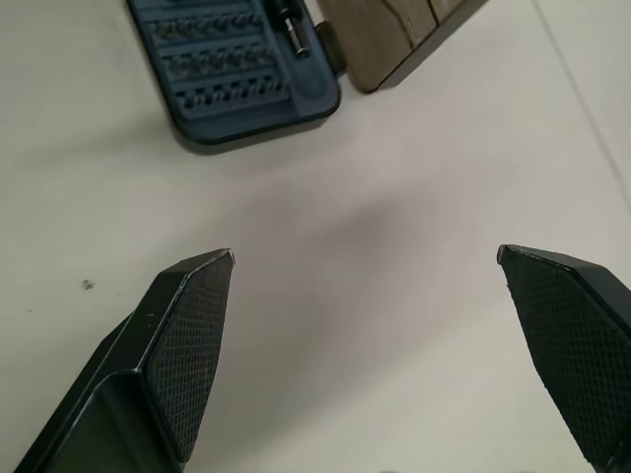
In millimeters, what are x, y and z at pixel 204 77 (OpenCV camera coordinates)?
(-47, -69, 169)

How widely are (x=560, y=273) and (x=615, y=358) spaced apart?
17mm

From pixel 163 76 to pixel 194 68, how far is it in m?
0.014

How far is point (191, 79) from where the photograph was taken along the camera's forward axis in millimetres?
168

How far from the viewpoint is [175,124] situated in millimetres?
166

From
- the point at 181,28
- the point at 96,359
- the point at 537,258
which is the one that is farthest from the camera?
the point at 181,28

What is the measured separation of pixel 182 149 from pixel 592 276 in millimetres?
156

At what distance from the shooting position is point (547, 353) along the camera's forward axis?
0.269ft

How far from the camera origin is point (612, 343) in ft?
0.209

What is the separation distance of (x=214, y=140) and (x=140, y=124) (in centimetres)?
3.3

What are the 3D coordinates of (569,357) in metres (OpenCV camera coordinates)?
(0.050, 0.023, 0.074)

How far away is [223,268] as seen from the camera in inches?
3.74

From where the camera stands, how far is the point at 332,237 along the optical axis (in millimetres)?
183

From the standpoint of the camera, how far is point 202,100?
0.167m

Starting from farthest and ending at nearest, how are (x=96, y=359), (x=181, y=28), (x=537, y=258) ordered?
(x=181, y=28) > (x=537, y=258) > (x=96, y=359)

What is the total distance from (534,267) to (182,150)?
0.145 meters

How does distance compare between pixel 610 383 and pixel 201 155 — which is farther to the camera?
pixel 201 155

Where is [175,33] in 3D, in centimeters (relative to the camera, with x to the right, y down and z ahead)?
(-6.0, -8.9, 16.9)

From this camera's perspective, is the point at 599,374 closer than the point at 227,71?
Yes

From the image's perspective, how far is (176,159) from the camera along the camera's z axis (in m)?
0.170

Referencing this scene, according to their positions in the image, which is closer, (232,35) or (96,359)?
(96,359)

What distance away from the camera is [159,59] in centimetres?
16.7

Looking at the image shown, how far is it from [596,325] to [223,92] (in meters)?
0.158
